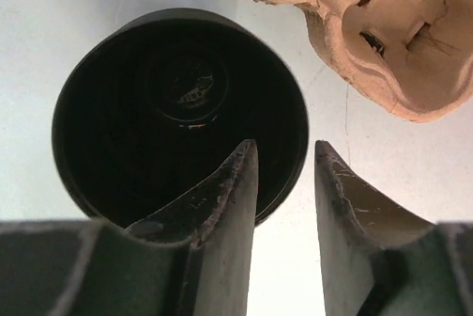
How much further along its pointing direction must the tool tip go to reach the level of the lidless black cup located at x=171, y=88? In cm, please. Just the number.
6.5
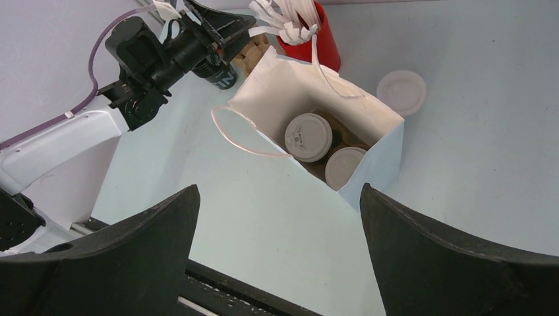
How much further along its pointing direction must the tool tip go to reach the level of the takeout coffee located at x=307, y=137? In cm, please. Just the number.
27.8
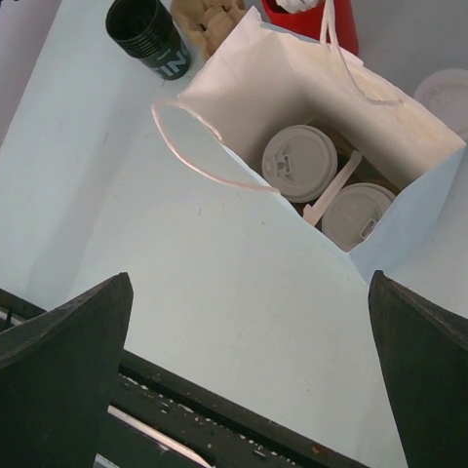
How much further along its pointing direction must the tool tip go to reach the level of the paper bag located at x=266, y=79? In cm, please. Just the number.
31.8
